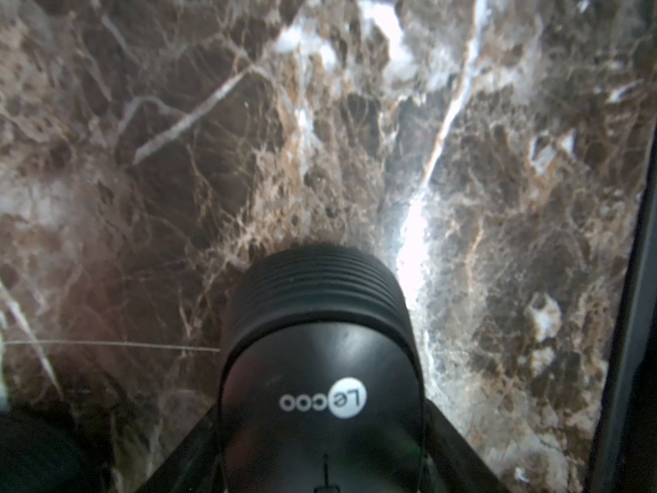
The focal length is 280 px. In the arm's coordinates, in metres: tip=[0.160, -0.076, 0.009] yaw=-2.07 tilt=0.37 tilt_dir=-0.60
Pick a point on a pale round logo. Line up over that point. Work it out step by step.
Pale round logo: at (347, 399)
Spot straight below the gripper: (321, 411)
Error right in the image ≈ 0.005 m
Error up in the image ≈ 0.020 m
Image right, in the arm's axes = (cos(yaw), sin(yaw)) = (cos(-2.07), sin(-2.07)) = (-0.479, -0.878)
Image up, in the arm's axes = (-sin(yaw), cos(yaw)) = (0.878, -0.479)
Move = error right × image right + error up × image up = 0.005 × (-0.479, -0.878) + 0.020 × (0.878, -0.479) = (0.015, -0.014) m
New position = tip + move = (0.160, -0.076) + (0.015, -0.014) = (0.175, -0.090) m
Length of the move = √(0.015² + (-0.014)²) = 0.021 m
Lined up before the move (within 0.02 m)? 0.021 ≥ 0.02, so no
